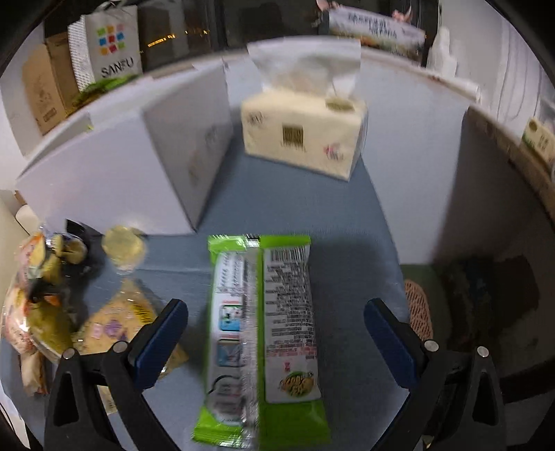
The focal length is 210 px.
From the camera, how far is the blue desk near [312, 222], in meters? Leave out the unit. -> 0.184
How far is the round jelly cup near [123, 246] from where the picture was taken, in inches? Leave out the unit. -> 6.3
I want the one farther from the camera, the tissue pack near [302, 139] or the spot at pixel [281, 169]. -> spot at pixel [281, 169]
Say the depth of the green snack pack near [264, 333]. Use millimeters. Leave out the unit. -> 111
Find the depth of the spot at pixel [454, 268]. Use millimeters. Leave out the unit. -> 597
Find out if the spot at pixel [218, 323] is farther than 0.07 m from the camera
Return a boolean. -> True
